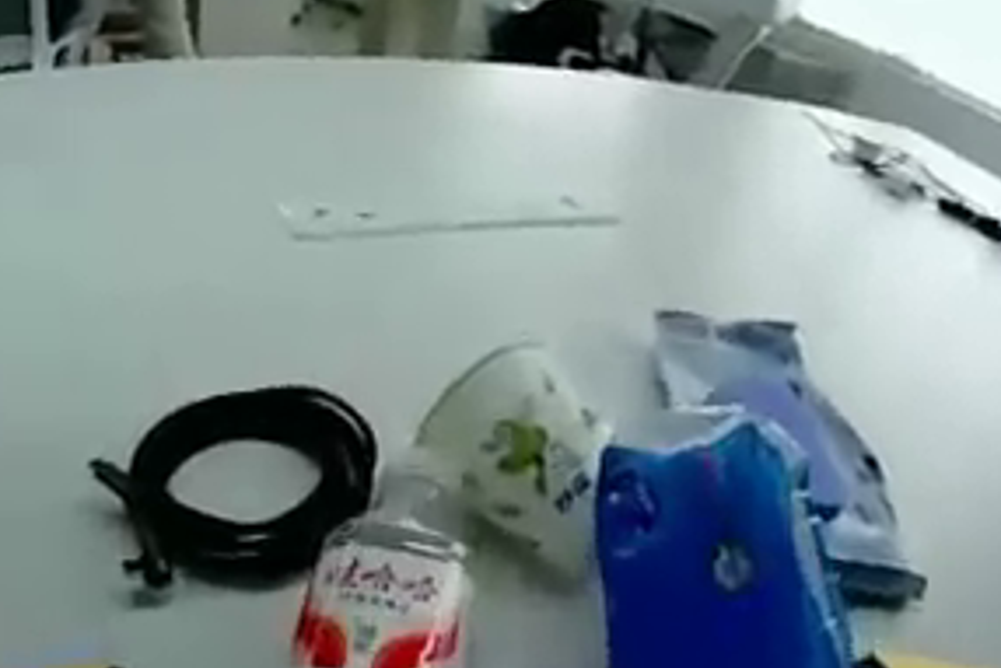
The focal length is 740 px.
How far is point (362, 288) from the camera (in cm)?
45.6
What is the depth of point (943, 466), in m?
0.40
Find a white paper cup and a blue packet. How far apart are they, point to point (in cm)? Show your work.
White paper cup: pixel (523, 442), depth: about 27.6 cm
Blue packet: pixel (726, 617), depth: about 23.0 cm
Difference across the image: about 8.7 cm
Depth difference = 27.6 - 23.0 = 4.6 cm
Distance = sqrt(difference across the image^2 + depth difference^2) = sqrt(8.7^2 + 4.6^2) = 9.8 cm
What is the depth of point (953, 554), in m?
0.33
